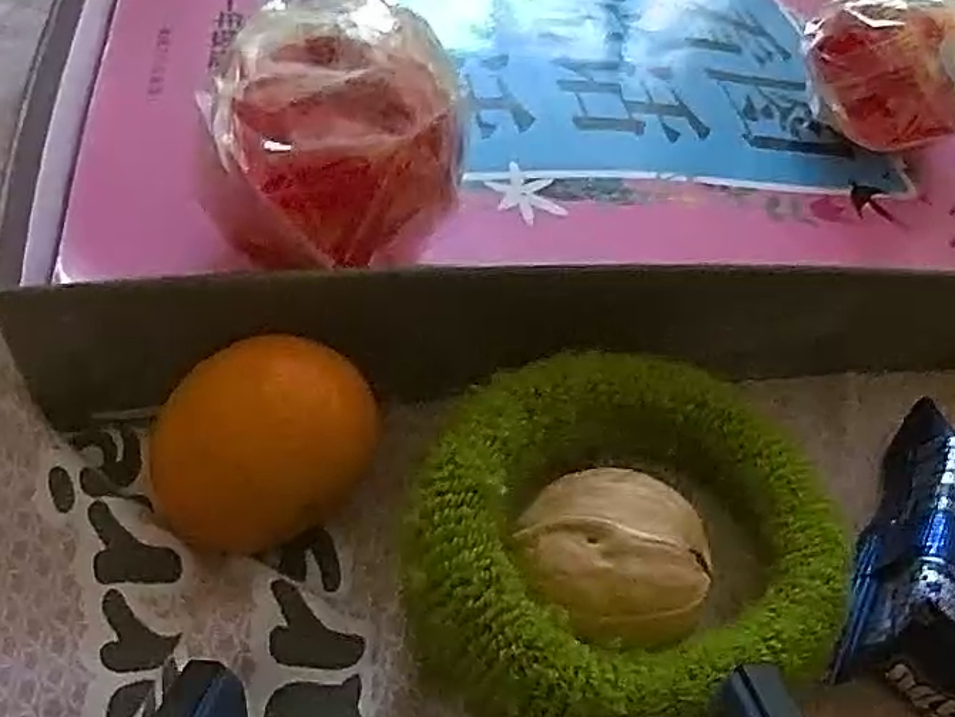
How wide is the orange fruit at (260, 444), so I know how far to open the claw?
Somewhere near 3.9 centimeters.
